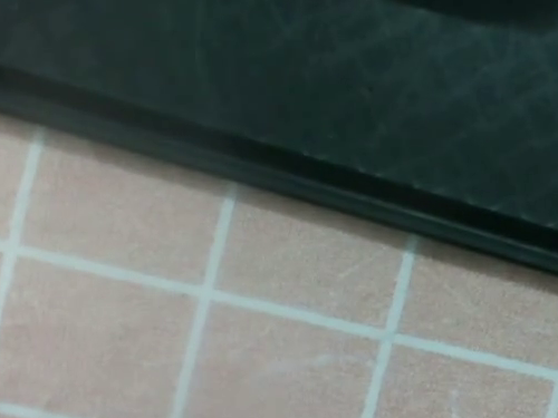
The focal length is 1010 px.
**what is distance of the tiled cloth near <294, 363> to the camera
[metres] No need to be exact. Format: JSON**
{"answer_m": 0.27}

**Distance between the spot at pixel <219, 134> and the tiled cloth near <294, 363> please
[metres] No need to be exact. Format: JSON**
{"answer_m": 0.06}

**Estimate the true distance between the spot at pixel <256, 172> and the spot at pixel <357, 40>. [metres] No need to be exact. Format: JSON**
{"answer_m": 0.04}

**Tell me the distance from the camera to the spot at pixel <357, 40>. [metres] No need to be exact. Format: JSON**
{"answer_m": 0.27}

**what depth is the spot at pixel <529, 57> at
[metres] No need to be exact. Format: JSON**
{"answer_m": 0.27}

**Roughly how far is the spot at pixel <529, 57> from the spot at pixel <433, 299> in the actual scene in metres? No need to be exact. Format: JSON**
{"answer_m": 0.07}

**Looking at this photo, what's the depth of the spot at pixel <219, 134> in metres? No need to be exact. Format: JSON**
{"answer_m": 0.27}

